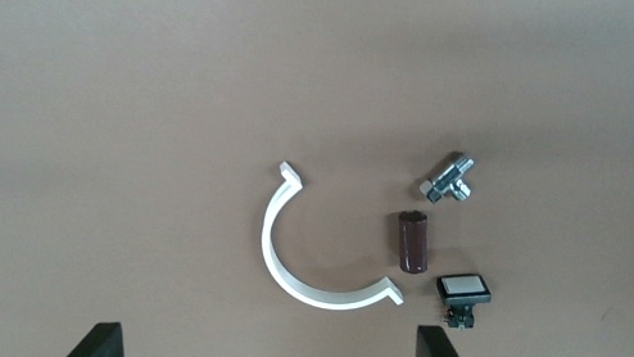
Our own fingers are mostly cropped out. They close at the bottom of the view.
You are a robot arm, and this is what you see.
Lining my fingers up with the small brown cylinder takes a sideways move of 124mm right.
The small brown cylinder lies ahead of the gripper tips, along the gripper axis, by 343mm.
